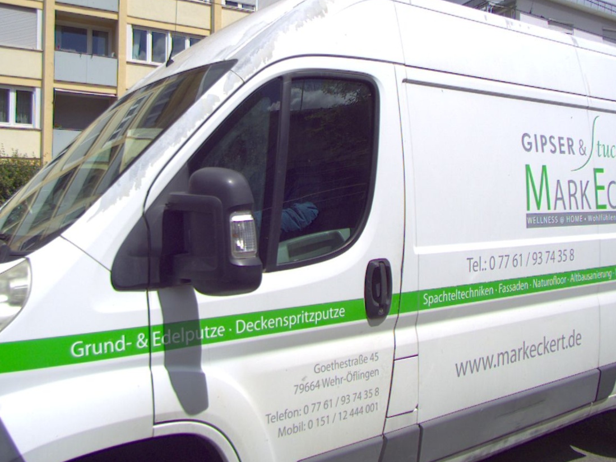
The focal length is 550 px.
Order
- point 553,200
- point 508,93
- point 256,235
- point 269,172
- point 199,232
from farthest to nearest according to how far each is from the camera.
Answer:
point 269,172, point 553,200, point 508,93, point 199,232, point 256,235

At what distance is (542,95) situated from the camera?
116 inches

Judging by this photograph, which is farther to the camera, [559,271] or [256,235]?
[559,271]

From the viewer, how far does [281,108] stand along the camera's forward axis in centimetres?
302

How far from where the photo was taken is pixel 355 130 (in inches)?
88.1

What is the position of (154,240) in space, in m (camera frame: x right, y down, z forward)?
(-0.71, 0.04, 2.52)

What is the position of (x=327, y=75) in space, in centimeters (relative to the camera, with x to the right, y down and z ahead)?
(10, -75, 277)

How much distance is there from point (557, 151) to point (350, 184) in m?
1.41

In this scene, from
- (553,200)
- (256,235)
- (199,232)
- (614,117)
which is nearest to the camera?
(256,235)

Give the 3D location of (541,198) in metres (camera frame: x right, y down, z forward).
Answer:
(1.15, -0.16, 2.88)

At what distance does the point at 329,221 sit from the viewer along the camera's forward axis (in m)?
2.12

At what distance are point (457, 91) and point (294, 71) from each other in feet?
3.51

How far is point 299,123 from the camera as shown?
4.02m

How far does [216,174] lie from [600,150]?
238 centimetres

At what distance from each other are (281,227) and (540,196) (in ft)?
5.05

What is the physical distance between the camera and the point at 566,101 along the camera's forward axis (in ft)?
10.1

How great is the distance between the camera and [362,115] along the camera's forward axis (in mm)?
2282

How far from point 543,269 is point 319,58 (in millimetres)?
1623

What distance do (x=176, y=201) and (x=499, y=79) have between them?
2.07 meters

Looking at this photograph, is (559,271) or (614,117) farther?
(614,117)

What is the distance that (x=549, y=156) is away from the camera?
2944 mm

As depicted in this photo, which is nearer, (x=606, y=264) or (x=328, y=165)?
(x=328, y=165)

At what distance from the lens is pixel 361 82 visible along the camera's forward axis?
242 centimetres
